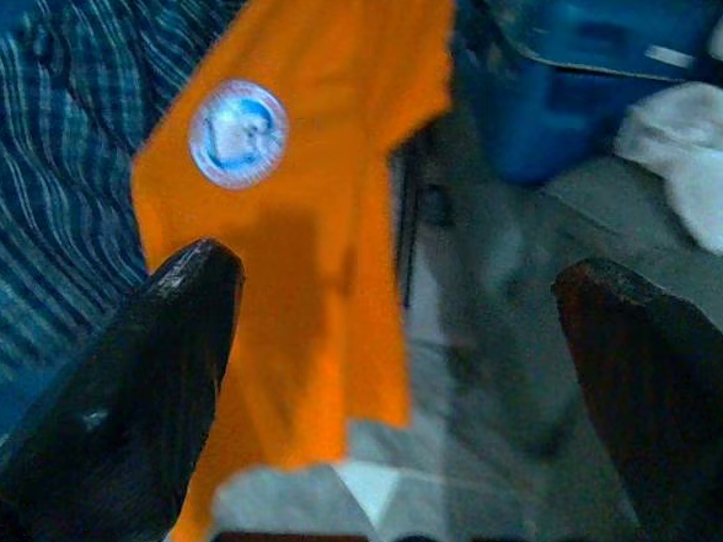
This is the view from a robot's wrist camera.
- Estimate depth: the spot at <355, 516>.
1) 78.4 cm 2) 164.8 cm 3) 37.3 cm
- 1) 78.4 cm
- Estimate depth: the spot at <691, 451>.
1) 10.0 cm 2) 6.9 cm
- 2) 6.9 cm
- Estimate depth: the spot at <419, 462>.
1) 165.6 cm 2) 79.8 cm 3) 38.4 cm 4) 343.9 cm
- 2) 79.8 cm
- Estimate depth: the spot at <186, 454>.
1) 5.1 cm 2) 7.8 cm
- 2) 7.8 cm
- Estimate depth: the spot at <102, 342>.
1) 4.4 cm 2) 6.8 cm
- 2) 6.8 cm
